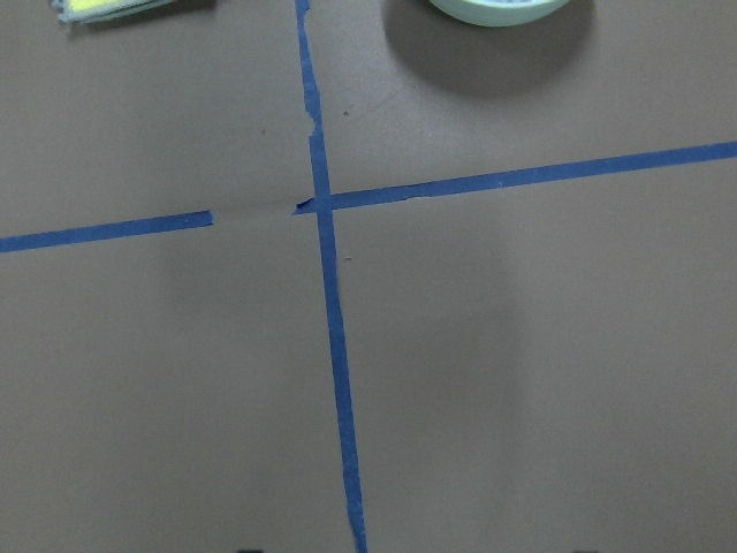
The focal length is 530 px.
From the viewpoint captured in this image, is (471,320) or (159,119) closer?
(471,320)

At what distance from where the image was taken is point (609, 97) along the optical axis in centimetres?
33.9

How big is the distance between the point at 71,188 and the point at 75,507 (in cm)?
20.3

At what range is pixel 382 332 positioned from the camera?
13.02 inches

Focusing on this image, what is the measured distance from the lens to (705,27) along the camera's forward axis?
34.1 cm

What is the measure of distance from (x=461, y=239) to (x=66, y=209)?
25.8 cm

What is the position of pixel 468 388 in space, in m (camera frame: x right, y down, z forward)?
(0.060, 0.070, 0.325)

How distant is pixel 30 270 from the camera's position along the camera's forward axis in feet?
1.133

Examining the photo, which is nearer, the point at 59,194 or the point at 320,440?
the point at 320,440

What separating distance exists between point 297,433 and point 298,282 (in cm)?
9.3

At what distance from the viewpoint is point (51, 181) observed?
351 millimetres

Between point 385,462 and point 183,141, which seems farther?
point 183,141

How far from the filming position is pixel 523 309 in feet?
1.076

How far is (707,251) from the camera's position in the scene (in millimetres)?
326

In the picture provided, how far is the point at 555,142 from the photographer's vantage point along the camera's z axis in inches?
13.30

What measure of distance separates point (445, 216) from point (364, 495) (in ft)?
0.586

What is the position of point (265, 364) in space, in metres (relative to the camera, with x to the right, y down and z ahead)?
(-0.065, 0.056, 0.332)

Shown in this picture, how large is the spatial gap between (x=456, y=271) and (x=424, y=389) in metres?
0.076

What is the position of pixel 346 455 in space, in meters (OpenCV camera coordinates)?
(-0.015, 0.110, 0.324)

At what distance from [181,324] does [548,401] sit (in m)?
0.232

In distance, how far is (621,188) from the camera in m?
0.333
